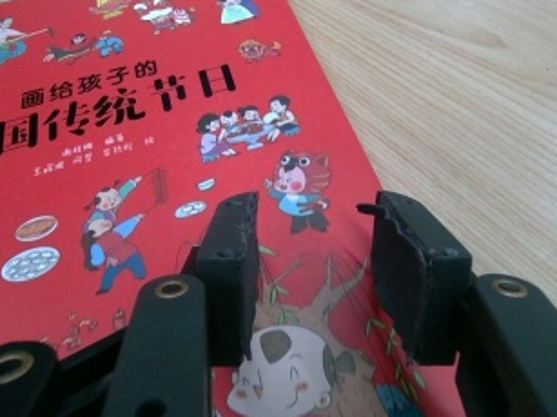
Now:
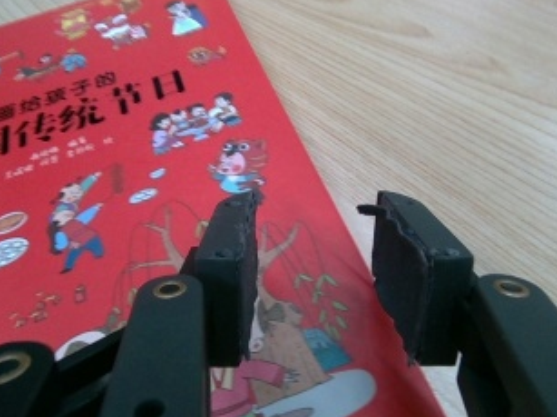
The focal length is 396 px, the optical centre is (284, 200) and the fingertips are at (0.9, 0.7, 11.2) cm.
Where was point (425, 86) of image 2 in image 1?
[499, 103]
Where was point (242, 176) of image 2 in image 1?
[303, 196]
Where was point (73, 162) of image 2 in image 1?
[110, 162]
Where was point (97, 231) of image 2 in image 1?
[137, 247]
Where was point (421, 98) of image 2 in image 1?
[496, 118]
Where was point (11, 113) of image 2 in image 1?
[40, 99]
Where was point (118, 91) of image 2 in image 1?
[161, 84]
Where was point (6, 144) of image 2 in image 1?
[34, 135]
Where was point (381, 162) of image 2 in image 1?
[453, 188]
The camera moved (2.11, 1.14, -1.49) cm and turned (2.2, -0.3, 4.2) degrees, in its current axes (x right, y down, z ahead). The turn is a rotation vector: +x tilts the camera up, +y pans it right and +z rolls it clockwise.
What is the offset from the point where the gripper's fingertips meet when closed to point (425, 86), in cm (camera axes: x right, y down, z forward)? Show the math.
In image 1: (499, 103)
Lens distortion: small
Corrected for the turn = (499, 103) rotated by (-2.2, 0.3, -4.2) degrees = (493, 103)
Disparity in x = 493 - 425 = 68 px
Pixels from centre = 493 - 284 = 209 px
Depth = (focal length · move right - pixels from centre · move ahead) / disparity = (396 · 2.11 - 209 · (-1.49)) / 68 = (835.56 - (-311.41)) / 68 = 1146.97 / 68 = 16.9 cm
Right of the camera = (x - centre x) · depth / focal length = (425 - 284) · 16.9 / 396 = 6.0 cm
Down from the camera = (y - centre y) · depth / focal length = (86 - 200) · 16.9 / 396 = -4.9 cm
From the fingertips = (right, down, depth) - fingertips = (6.0, -4.9, 16.9) - (0.9, 0.7, 11.2) = (5.1, -5.6, 5.7) cm
Would closing now pinch that exact spot? no
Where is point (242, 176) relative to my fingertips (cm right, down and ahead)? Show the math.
In image 1: (303, 196)
Lens distortion: small
Corrected for the turn = (303, 196) rotated by (-2.2, 0.3, -4.2) degrees = (305, 210)
Disparity in x = 305 - 242 = 63 px
Pixels from centre = 305 - 284 = 21 px
Depth = (focal length · move right - pixels from centre · move ahead) / disparity = (396 · 2.11 - 21 · (-1.49)) / 63 = (835.56 - (-31.29)) / 63 = 866.85 / 63 = 13.8 cm
Right of the camera = (x - centre x) · depth / focal length = (242 - 284) · 13.8 / 396 = -1.5 cm
Down from the camera = (y - centre y) · depth / focal length = (176 - 200) · 13.8 / 396 = -0.8 cm
From the fingertips = (right, down, depth) - fingertips = (-1.5, -0.8, 13.8) - (0.9, 0.7, 11.2) = (-2.4, -1.5, 2.6) cm
Would closing now pinch that exact spot? no
